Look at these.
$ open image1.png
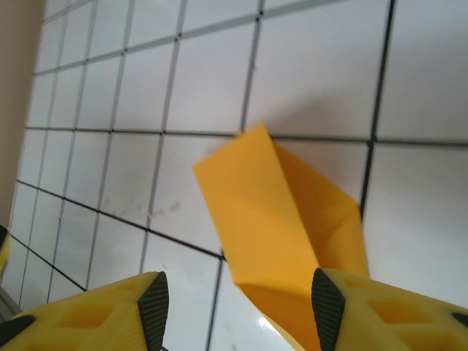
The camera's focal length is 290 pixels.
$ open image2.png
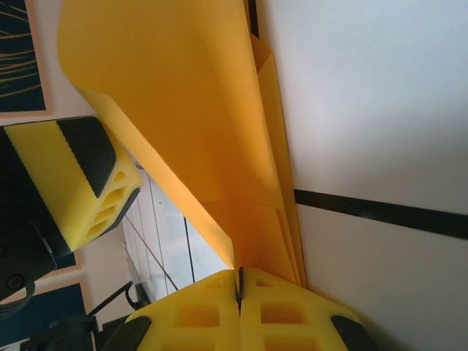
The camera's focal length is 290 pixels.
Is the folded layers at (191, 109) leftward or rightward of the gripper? left
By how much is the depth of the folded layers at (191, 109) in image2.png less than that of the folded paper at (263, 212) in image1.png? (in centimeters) 9.5
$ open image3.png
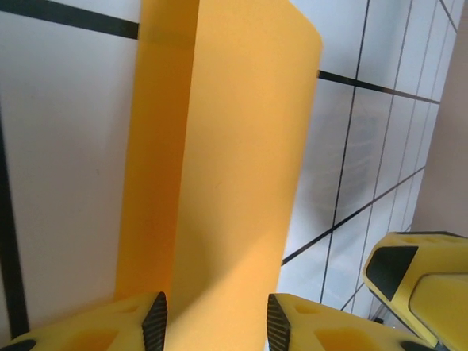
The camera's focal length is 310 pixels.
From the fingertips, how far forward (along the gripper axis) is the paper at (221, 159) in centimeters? 2.9
